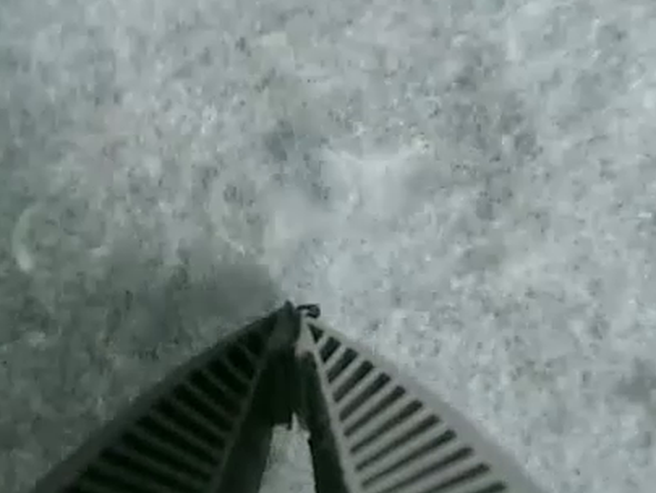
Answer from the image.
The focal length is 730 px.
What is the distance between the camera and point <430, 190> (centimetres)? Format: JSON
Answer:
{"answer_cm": 13.2}
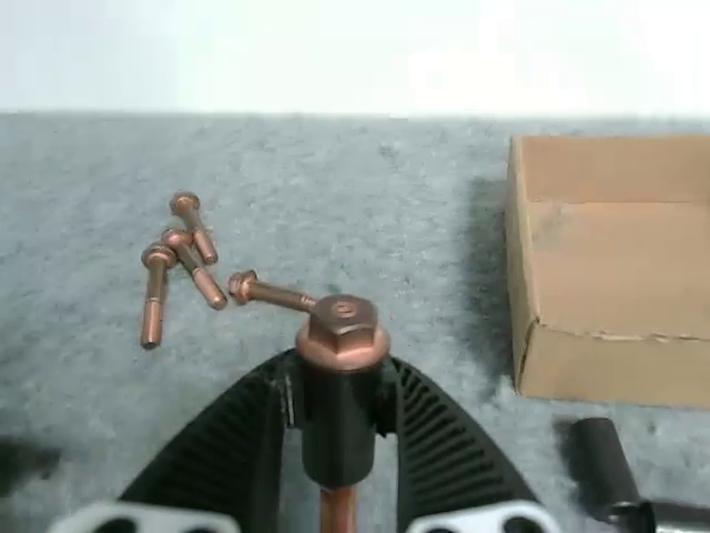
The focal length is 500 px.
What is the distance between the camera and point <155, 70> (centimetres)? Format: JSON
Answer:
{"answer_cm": 47.4}
